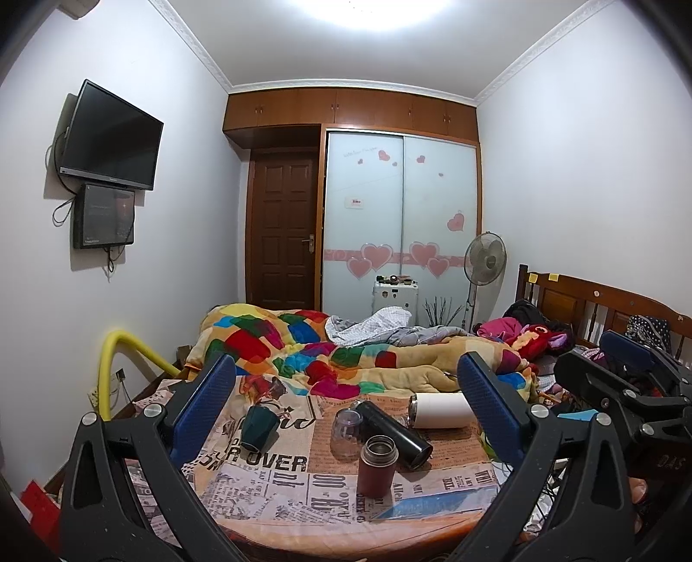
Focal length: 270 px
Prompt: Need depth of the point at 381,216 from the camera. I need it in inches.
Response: Roughly 93.7in

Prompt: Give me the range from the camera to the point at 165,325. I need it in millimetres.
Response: Roughly 1526mm

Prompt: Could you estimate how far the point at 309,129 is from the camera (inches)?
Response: Roughly 91.6in

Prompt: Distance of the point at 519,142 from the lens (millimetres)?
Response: Roughly 1575mm

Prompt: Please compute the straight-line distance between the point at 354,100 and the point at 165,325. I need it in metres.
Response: Roughly 2.528m

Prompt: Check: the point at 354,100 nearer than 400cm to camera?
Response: Yes

